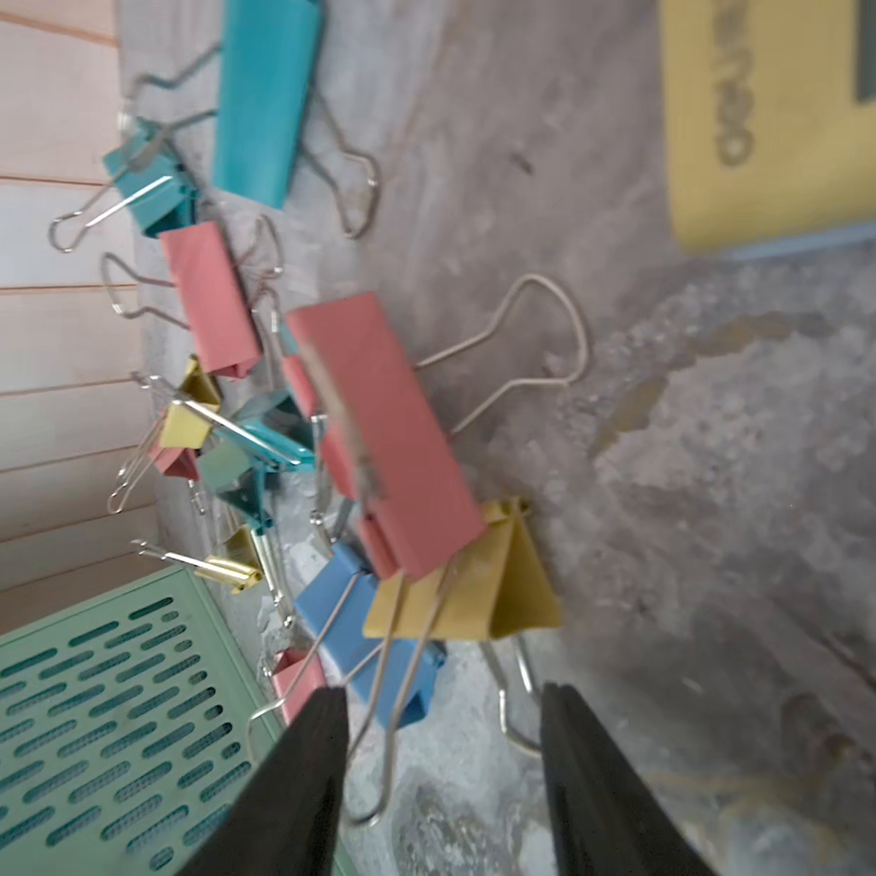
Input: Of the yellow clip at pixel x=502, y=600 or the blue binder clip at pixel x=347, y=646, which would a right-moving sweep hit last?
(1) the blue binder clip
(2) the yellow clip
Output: 2
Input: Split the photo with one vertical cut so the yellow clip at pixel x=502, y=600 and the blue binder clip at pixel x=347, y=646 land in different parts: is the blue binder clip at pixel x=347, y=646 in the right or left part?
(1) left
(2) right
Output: 1
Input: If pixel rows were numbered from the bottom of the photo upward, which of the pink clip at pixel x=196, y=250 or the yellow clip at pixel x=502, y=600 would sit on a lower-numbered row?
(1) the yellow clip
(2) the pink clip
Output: 1
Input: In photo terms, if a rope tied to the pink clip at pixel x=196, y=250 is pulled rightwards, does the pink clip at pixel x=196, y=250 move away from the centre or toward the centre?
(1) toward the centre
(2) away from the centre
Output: 1
